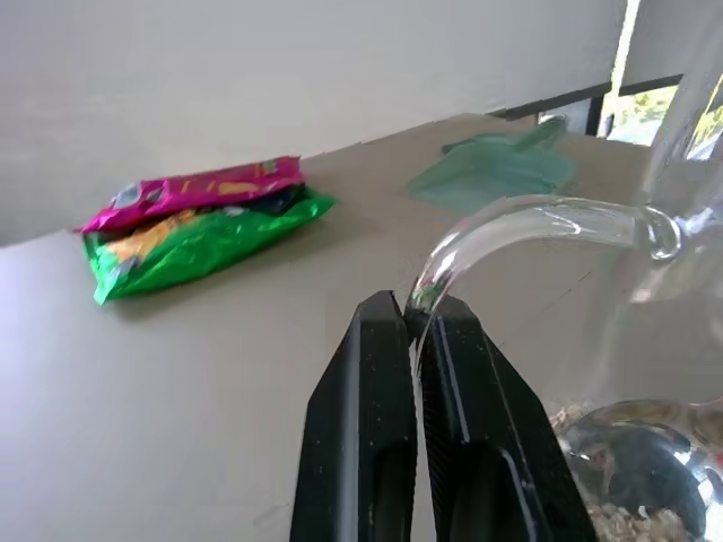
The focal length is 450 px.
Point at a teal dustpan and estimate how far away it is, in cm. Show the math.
Position in the image: (486, 168)
Endpoints: (409, 191), (558, 152)
Apparent size = √((558 − 409)² + (191 − 152)²) = 154 px
Actual size ≈ 16.6 cm
Distance = focal length × actual size ÷ apparent size = 450 × 16.6 ÷ 154 = 48.5 cm
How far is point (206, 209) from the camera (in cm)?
38.5
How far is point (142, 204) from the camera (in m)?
0.380
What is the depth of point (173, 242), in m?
0.339
